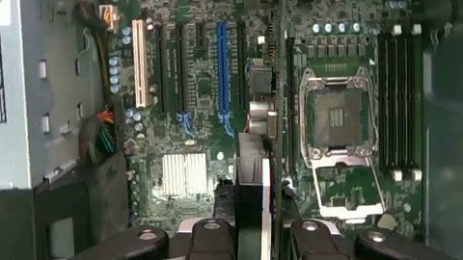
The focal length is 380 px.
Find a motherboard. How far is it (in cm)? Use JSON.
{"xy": [312, 69], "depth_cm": 38.9}
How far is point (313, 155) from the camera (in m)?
0.390
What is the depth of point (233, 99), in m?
0.388
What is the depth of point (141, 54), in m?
0.372
